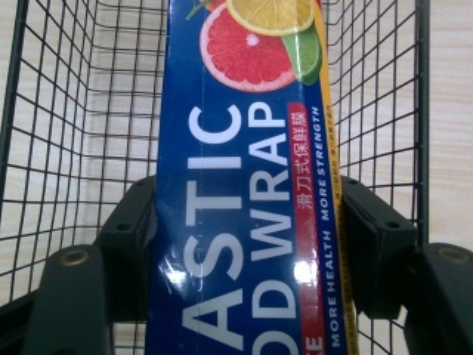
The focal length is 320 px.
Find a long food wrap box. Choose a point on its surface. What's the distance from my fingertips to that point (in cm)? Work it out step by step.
Where the fingertips would meet: at (242, 196), depth ≈ 11.2 cm
Long food wrap box: at (250, 296), depth ≈ 7.5 cm
Ahead = object depth − fingertip depth = 7.5 − 11.2 = -3.7 cm
Right of the fingertips ≈ -0.2 cm
Down from the fingertips ≈ 2.1 cm
Straight-line distance = √(ahead² + right² + down²) = √((-3.7)² + (-0.2)² + 2.1²) = 4.3 cm
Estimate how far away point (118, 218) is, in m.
0.075
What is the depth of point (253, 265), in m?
0.077
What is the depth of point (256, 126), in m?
0.087
